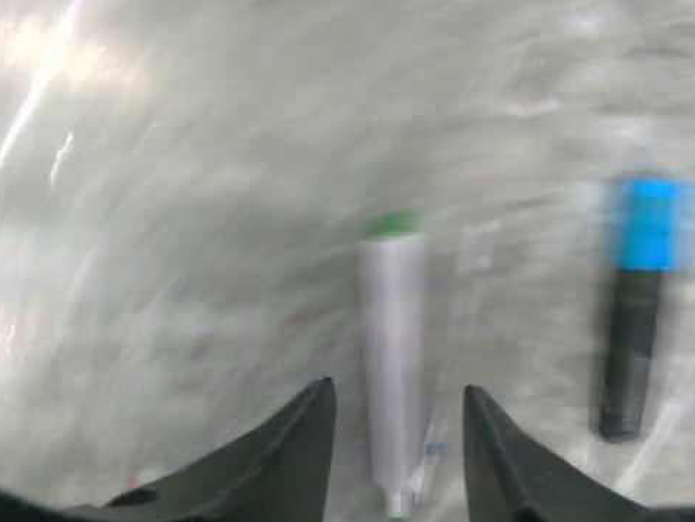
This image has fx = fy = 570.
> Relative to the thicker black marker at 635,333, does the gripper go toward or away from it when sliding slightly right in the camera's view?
Toward.
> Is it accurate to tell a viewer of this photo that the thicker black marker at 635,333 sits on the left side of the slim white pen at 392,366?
No.
